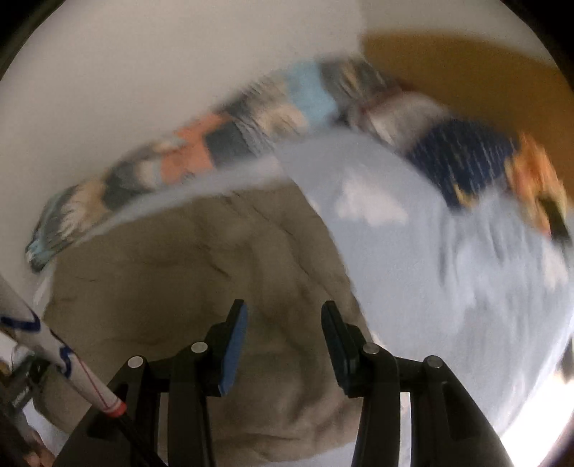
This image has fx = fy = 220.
Measured from the camera, the farther of the spot at 323,208 and the spot at 248,193 is the spot at 323,208.
In this image, the depth of the spot at 241,197 is roughly 0.278 meters.
The range from the camera to the spot at 193,242 is 0.232 meters.
The camera sees the spot at 288,231 at a depth of 0.239 meters.
The distance from the spot at 323,208 to the spot at 280,174 is 0.184 meters.
The depth at the spot at 280,174 is 0.513 meters.
The spot at 422,223 sits 0.312 meters from the camera.
The spot at 193,242 and the spot at 288,231 are 0.106 meters apart.
